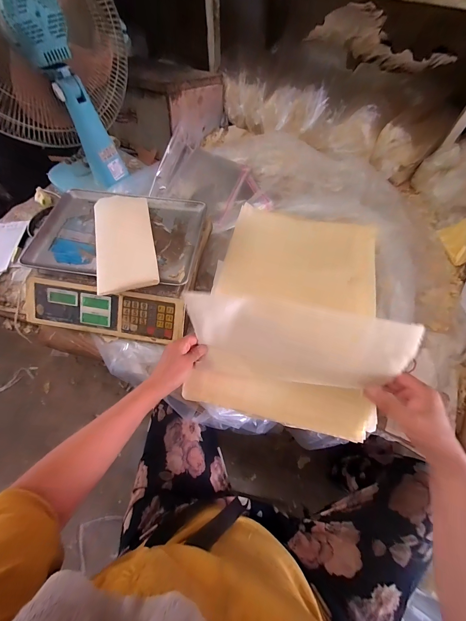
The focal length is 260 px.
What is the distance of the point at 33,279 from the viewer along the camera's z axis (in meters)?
0.54

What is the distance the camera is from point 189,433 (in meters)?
0.51

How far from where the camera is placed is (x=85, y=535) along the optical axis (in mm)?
758

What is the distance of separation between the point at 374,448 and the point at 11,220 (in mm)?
1190

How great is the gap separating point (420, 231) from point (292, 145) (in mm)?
466

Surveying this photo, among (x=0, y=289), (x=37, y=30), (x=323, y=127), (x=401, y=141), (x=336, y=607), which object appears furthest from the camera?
(x=323, y=127)

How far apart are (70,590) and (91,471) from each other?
174 millimetres

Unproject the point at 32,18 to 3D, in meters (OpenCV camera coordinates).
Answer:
(-0.342, -0.499, 0.444)

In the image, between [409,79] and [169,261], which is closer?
[169,261]

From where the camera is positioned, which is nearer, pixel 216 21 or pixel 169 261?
pixel 169 261

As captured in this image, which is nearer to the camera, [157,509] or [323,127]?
[157,509]

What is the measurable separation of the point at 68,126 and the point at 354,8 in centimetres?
161.5

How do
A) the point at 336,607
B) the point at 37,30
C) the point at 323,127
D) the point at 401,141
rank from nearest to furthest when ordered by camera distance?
the point at 336,607, the point at 37,30, the point at 401,141, the point at 323,127

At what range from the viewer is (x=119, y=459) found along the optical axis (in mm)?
868

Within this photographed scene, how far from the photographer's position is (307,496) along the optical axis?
792mm

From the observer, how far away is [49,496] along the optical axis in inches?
12.28

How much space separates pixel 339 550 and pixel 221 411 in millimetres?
294

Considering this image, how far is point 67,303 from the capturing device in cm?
53.2

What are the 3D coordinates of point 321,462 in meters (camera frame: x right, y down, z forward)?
(0.277, 0.476, 0.811)

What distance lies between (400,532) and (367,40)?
6.147 ft

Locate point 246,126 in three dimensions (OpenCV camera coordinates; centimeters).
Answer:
(4.6, -62.9, 88.7)

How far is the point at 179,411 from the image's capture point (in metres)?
0.51

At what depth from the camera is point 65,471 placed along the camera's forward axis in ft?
1.07
